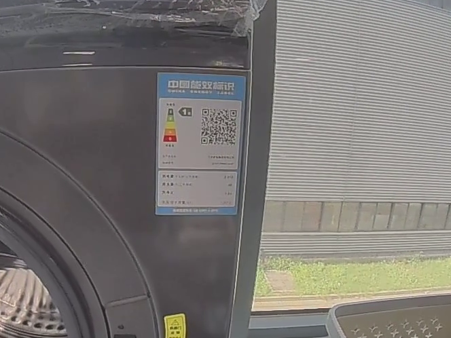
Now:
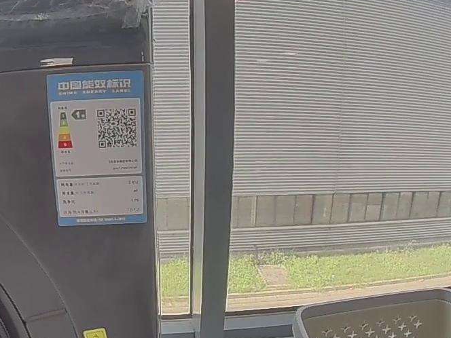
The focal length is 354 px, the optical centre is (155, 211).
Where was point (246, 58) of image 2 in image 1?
[276, 62]
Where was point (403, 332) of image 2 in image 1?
[424, 334]
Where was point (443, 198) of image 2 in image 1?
out of view
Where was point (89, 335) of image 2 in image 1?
[169, 320]
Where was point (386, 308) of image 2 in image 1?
[411, 310]
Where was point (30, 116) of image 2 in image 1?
[138, 109]
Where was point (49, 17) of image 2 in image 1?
[167, 19]
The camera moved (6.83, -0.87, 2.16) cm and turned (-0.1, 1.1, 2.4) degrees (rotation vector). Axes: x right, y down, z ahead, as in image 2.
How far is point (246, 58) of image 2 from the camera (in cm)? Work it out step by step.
In image 1: (276, 62)
Lens distortion: too large to triangulate
Estimated depth ~ 86.5 cm
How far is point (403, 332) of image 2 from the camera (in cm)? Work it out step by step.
In image 1: (424, 334)
Lens distortion: too large to triangulate
Estimated depth ~ 61.8 cm
